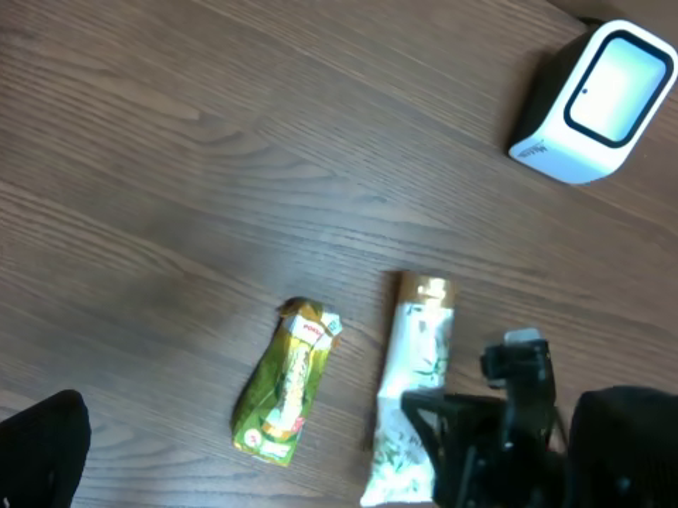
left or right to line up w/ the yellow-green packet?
That's left.
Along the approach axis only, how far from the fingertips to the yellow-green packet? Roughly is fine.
22 cm from the fingertips.
